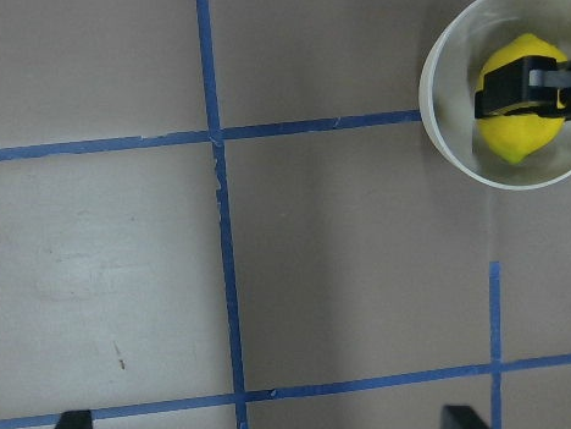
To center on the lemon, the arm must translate right.
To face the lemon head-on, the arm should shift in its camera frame up.
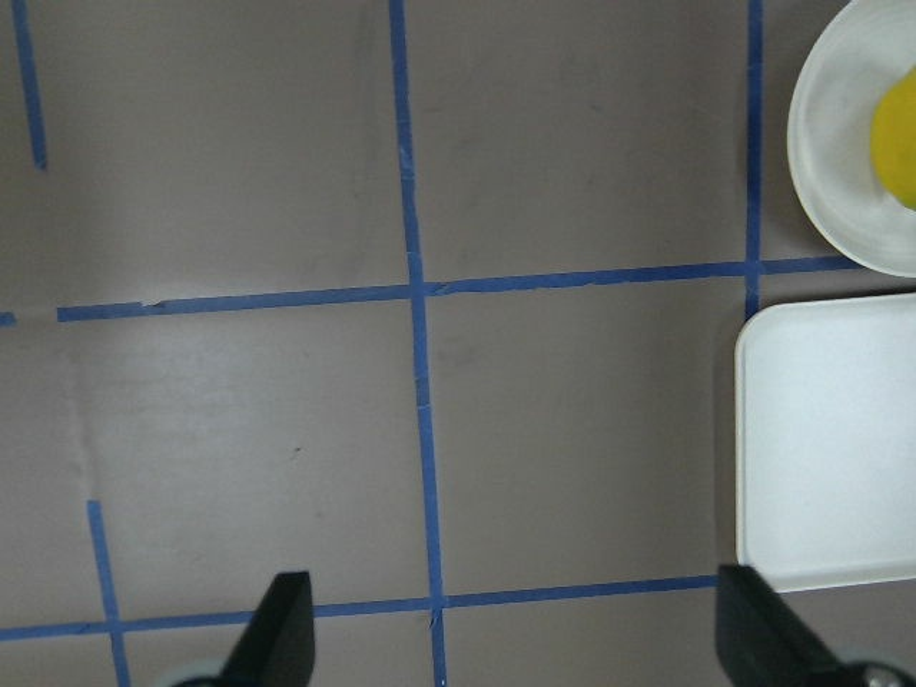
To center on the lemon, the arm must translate right.
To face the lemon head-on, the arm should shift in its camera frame up.
